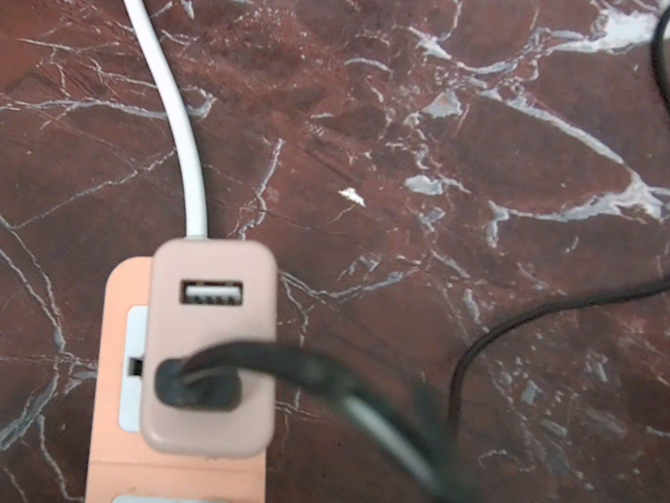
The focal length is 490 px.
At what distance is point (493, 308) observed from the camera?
18.3cm

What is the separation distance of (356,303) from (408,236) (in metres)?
0.030

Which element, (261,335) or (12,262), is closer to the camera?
(261,335)

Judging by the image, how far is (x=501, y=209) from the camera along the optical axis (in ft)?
0.641

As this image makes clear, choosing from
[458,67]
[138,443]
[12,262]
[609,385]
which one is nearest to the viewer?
[138,443]

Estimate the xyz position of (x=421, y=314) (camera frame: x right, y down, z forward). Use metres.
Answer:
(0.028, 0.021, 0.178)

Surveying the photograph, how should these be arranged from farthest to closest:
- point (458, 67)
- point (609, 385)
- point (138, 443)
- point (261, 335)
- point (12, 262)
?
point (458, 67) → point (609, 385) → point (12, 262) → point (138, 443) → point (261, 335)

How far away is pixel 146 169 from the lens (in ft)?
0.590

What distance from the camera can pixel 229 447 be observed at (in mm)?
84

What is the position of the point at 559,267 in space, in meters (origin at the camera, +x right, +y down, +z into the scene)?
(0.074, 0.007, 0.191)

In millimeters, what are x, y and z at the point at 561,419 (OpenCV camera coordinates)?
(70, 52, 174)

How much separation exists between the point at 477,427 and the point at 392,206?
2.99 inches

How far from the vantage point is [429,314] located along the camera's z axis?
7.03 inches

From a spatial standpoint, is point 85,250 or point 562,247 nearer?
point 85,250

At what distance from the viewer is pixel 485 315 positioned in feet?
0.595

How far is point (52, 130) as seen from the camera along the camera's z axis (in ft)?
0.588

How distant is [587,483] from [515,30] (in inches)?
6.12

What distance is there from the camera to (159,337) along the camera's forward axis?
8.7 cm

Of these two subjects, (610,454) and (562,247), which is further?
(562,247)

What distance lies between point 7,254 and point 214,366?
131mm

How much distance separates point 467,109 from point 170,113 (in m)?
0.112

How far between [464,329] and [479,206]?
1.69 inches

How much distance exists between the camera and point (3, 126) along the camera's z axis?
0.580 ft
